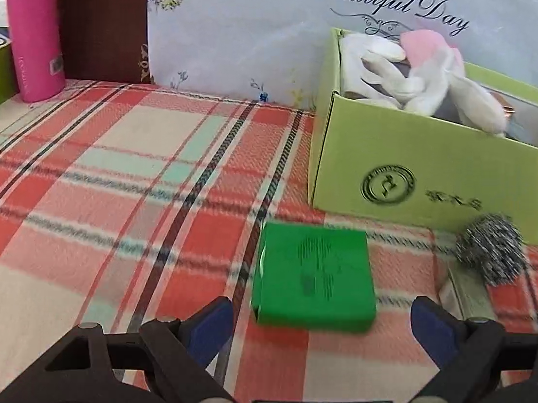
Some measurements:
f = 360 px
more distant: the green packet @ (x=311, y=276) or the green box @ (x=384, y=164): green box
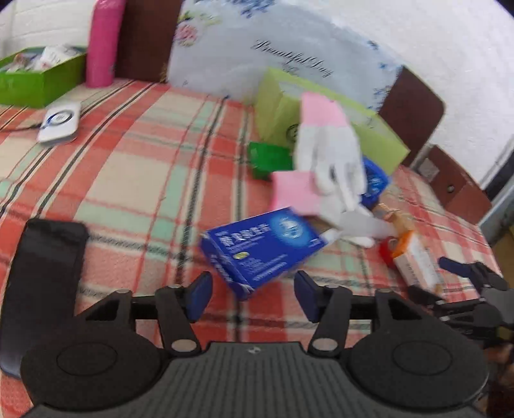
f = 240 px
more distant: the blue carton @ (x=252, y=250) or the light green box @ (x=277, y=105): light green box
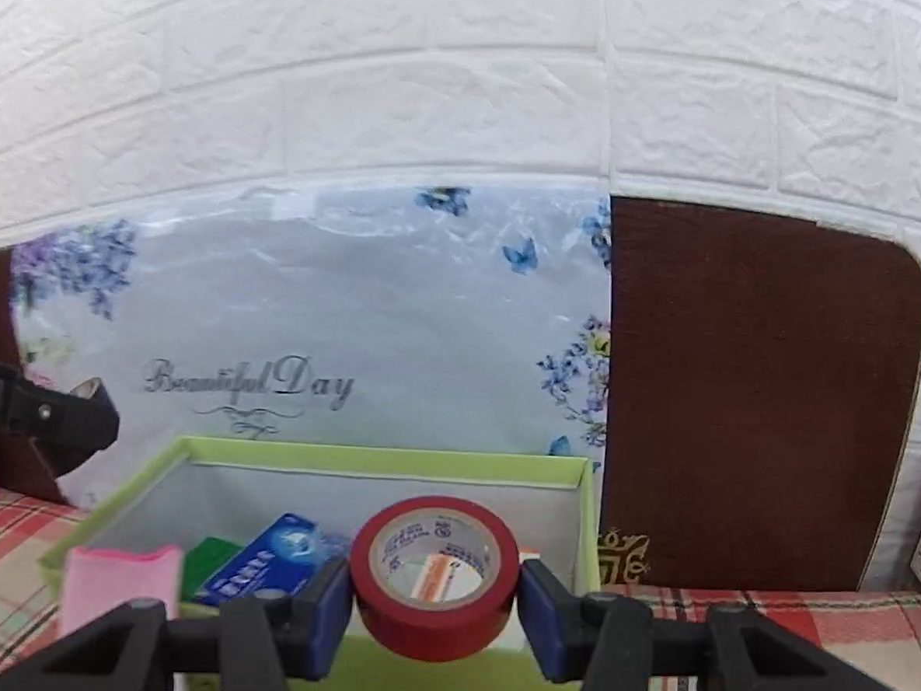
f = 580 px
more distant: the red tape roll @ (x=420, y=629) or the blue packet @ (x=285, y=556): blue packet
